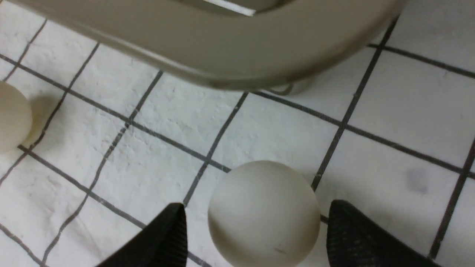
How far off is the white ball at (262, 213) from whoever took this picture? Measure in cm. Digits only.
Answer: 10.7
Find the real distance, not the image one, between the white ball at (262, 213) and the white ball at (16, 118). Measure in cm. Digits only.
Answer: 13.8
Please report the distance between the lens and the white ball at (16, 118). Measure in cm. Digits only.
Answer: 16.8
